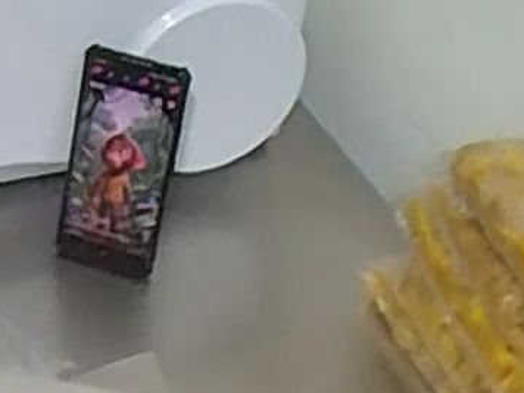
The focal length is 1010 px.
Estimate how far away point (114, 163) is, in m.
0.727
